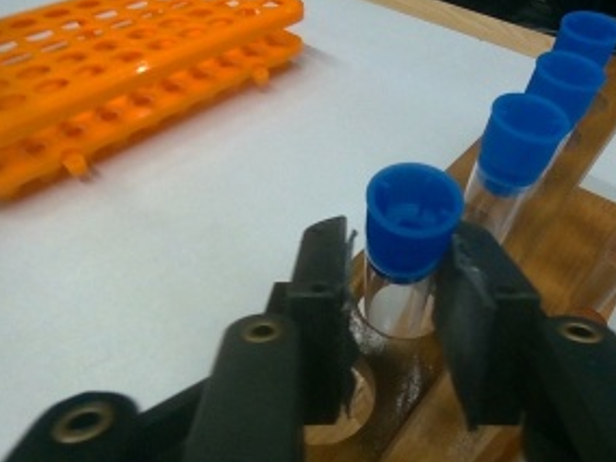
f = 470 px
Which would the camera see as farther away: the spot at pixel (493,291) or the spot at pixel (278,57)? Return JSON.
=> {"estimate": "spot at pixel (278,57)"}
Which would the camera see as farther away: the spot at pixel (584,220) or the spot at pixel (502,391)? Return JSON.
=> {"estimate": "spot at pixel (584,220)"}
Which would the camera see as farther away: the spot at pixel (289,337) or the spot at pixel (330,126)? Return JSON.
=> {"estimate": "spot at pixel (330,126)"}
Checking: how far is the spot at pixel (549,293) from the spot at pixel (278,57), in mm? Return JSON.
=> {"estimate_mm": 246}
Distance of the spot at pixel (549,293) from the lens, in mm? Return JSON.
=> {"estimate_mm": 195}
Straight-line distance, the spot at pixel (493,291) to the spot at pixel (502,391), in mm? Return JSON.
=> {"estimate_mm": 16}
